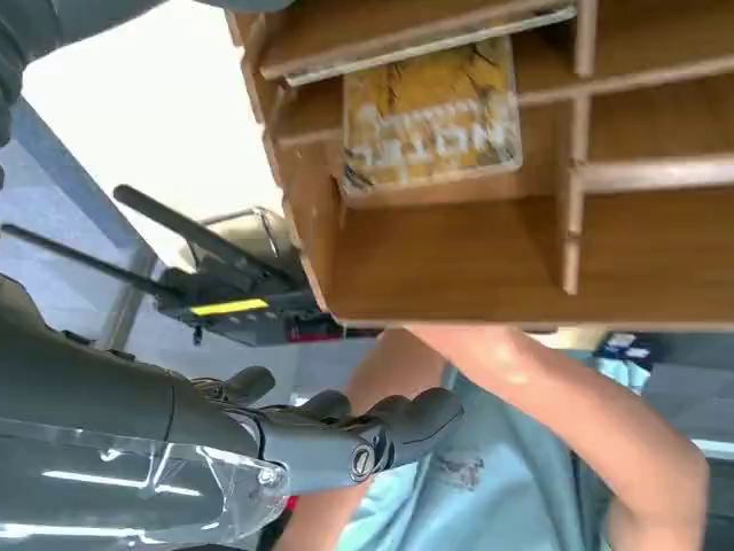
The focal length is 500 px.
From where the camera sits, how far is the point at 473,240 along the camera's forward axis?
0.228m

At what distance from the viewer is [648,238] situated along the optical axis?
20.8cm

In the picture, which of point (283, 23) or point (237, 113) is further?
point (237, 113)

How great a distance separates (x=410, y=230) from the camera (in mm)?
239

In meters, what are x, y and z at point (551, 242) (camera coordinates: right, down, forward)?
(0.078, -0.014, 0.217)

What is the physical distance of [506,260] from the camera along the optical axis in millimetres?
217

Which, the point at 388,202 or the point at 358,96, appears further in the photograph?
the point at 388,202

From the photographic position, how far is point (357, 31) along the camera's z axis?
0.157 m

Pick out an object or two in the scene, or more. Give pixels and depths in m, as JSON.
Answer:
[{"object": "yellow card", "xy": [430, 115], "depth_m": 0.160}]

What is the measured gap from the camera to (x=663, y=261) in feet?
0.658

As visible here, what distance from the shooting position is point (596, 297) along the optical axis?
0.647ft

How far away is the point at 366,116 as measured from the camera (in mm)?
166

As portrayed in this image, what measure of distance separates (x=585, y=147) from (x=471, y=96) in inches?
1.62

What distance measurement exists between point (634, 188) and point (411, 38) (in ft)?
0.425

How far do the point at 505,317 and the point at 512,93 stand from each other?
86mm

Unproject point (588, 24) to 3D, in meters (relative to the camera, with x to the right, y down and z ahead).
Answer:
(0.062, -0.071, 0.144)

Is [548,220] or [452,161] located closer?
[452,161]

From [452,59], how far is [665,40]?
6.1 centimetres
